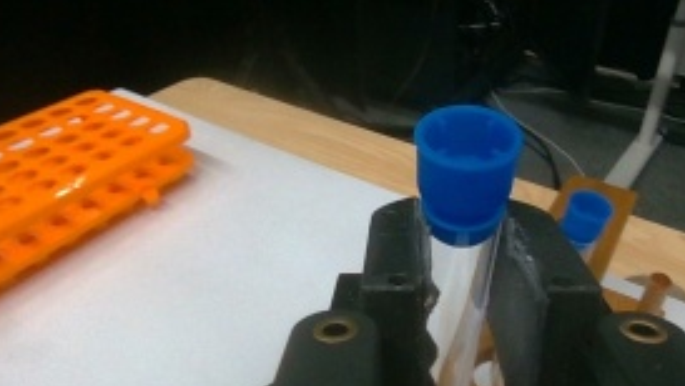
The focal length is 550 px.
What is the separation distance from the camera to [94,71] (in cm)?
134.4

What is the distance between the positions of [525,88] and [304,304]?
1.85 meters

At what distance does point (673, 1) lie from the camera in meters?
1.73

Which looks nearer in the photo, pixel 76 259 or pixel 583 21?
pixel 76 259

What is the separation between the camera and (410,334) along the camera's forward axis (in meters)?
0.08

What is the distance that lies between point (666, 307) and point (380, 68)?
137.7 centimetres

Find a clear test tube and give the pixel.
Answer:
[462,294]

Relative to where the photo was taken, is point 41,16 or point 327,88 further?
point 327,88

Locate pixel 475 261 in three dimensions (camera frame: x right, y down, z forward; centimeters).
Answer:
(2.0, 1.0, 8.0)

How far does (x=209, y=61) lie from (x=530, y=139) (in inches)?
39.17

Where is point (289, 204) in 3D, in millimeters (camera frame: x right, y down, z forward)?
(-38, 9, 418)

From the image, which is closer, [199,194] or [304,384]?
[304,384]

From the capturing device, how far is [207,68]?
163.0 cm

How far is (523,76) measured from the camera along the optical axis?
204.3cm

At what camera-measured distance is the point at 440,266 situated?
0.08 meters

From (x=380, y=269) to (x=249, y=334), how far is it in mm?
256

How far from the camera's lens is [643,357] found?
2.35 inches

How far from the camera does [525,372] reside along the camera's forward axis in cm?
7.5
